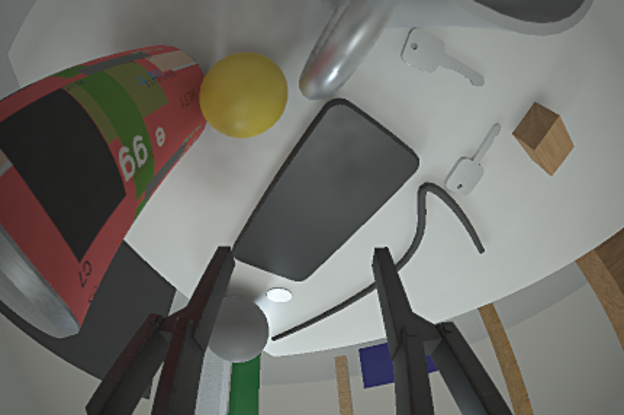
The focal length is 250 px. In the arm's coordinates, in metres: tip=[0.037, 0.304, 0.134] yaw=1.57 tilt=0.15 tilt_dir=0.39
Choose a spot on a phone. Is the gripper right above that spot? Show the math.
Phone: pixel (324, 192)
Spot straight below the gripper: (301, 207)
Error right in the picture ~ 0.015 m
Error up in the picture ~ 0.011 m
Picture right, in the arm's axes = (cos(yaw), sin(yaw)) = (cos(1.57), sin(1.57)) = (0.001, 1.000)
Picture up, in the arm's axes = (-sin(yaw), cos(yaw)) = (-1.000, 0.001)
Move = error right * picture right + error up * picture up = 0.015 * (0.001, 1.000) + 0.011 * (-1.000, 0.001) = (-0.011, 0.015) m
Goal = tip + move = (0.037, 0.304) + (-0.011, 0.015) = (0.026, 0.319) m
Distance to move = sqrt((-0.011)**2 + 0.015**2) = 0.019 m
Lined up (within 0.02 m)? 0.019 < 0.02, so yes
